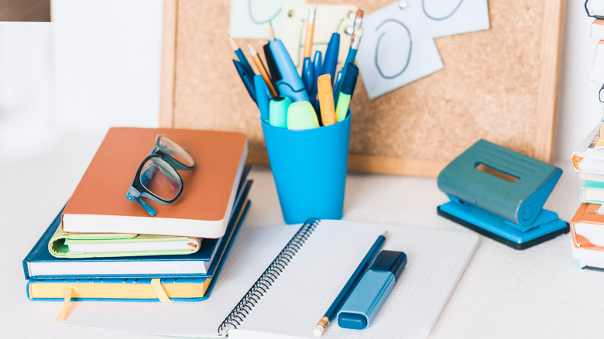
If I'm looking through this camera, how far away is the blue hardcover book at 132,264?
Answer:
The blue hardcover book at 132,264 sits about 100.8 cm away.
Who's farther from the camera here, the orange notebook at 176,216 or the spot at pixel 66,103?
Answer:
The spot at pixel 66,103 is further.
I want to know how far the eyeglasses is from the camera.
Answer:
Roughly 105.7 cm.
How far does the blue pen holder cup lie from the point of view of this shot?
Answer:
Roughly 112.1 cm.
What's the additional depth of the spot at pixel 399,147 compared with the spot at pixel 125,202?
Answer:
25.8 cm, approximately.
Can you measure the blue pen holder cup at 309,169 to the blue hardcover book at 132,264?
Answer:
About 23.5 cm apart.
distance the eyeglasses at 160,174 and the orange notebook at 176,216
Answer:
7.0 cm or so.
